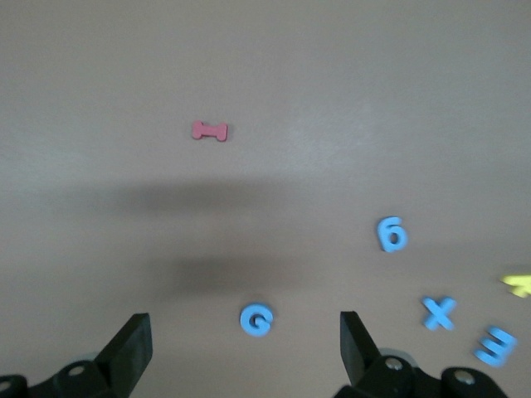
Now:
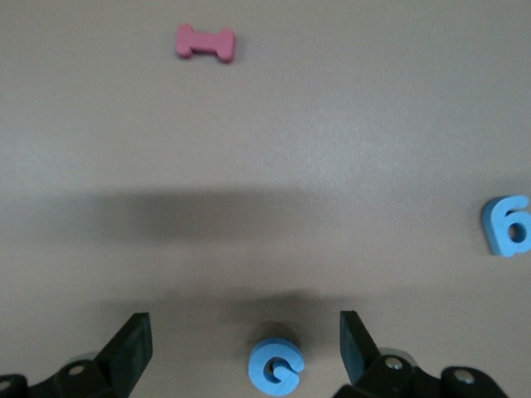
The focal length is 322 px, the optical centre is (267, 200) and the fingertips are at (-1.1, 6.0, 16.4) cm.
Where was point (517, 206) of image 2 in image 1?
[394, 223]
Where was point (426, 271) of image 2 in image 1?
[343, 259]
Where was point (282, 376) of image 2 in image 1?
[260, 324]
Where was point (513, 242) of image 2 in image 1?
[392, 244]
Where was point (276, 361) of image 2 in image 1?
[256, 315]
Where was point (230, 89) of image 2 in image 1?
[225, 156]
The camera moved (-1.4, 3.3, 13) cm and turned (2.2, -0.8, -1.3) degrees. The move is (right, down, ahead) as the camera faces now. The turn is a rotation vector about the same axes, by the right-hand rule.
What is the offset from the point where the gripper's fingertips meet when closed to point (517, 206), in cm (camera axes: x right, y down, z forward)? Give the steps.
Match in image 1: (394, 223)
Lens distortion: small
With the camera's turn undone = (394, 223) rotated by (-2.2, 0.8, 1.3) degrees = (399, 239)
Disparity in x = 399 - 517 = -118 px
Pixels from centre = 399 - 267 = 132 px
Depth = (focal length × move right - pixels from centre × move ahead) / disparity = (322 × (-1.4) - 132 × 13) / (-118) = (-450.8 - 1716) / (-118) = -2166.8 / (-118) = 18.4 cm
Right of the camera ≈ 14.5 cm
Down from the camera ≈ 0.4 cm
From the fingertips = (right, down, depth) - fingertips = (14.5, 0.4, 18.4) - (-1.1, 6.0, 16.4) = (15.6, -5.6, 2.0) cm
Between the fingers? no
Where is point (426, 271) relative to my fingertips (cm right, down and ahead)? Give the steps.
Match in image 1: (343, 259)
Lens distortion: small
With the camera's turn undone = (343, 259) rotated by (-2.2, 0.8, 1.3) degrees = (347, 274)
Disparity in x = 347 - 426 = -79 px
Pixels from centre = 347 - 267 = 80 px
Depth = (focal length × move right - pixels from centre × move ahead) / disparity = (322 × (-1.4) - 80 × 13) / (-79) = (-450.8 - 1040) / (-79) = -1490.8 / (-79) = 18.9 cm
Right of the camera = (x - centre x) × depth / focal length = (426 - 267) × 18.9 / 322 = 9.3 cm
Down from the camera = (y - centre y) × depth / focal length = (271 - 200) × 18.9 / 322 = 4.2 cm
From the fingertips = (right, down, depth) - fingertips = (9.3, 4.2, 18.9) - (-1.1, 6.0, 16.4) = (10.4, -1.8, 2.5) cm
Between the fingers? no
